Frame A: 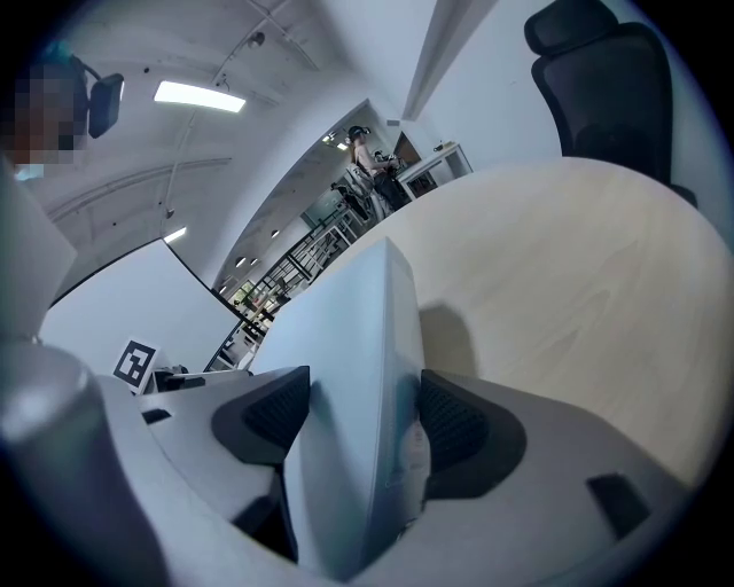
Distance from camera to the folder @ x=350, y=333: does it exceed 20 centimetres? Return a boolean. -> False
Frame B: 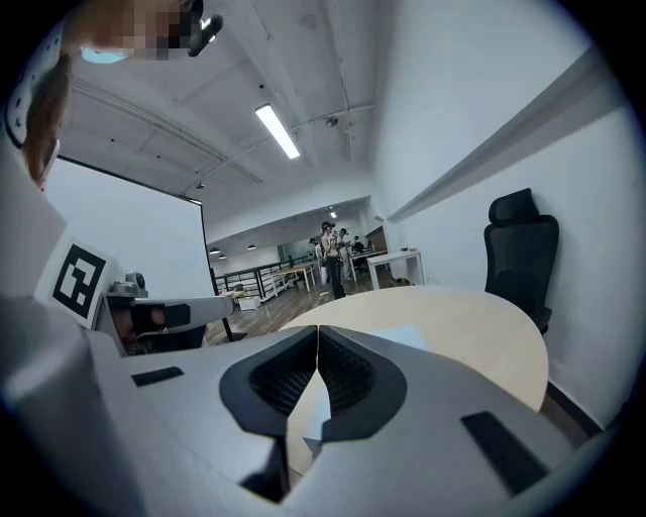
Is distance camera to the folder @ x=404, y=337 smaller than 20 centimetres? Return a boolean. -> False
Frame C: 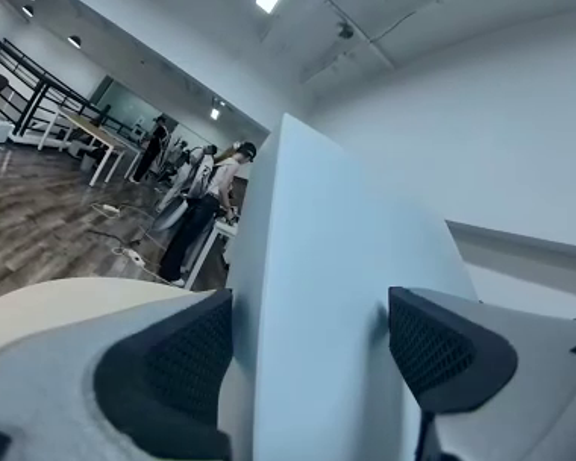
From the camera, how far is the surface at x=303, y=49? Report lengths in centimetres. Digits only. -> 260.5
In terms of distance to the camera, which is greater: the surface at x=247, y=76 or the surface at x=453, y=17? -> surface at x=247, y=76
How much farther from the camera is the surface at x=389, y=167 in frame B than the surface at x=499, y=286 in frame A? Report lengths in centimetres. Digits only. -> 195.6
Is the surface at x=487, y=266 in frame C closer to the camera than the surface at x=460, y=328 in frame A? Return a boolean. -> False
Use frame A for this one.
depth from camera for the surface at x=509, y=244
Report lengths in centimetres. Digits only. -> 19.3
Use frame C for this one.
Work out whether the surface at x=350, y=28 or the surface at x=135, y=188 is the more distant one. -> surface at x=135, y=188
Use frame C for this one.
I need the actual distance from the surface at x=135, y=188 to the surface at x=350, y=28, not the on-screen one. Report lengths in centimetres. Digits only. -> 490.7
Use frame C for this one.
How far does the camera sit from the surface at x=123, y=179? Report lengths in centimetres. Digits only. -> 445.5
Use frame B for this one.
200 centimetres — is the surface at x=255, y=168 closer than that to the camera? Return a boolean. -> False
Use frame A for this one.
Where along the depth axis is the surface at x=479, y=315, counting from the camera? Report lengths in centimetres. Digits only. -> 16.3
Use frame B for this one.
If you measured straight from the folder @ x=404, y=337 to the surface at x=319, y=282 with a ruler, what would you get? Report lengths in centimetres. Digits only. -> 506.0
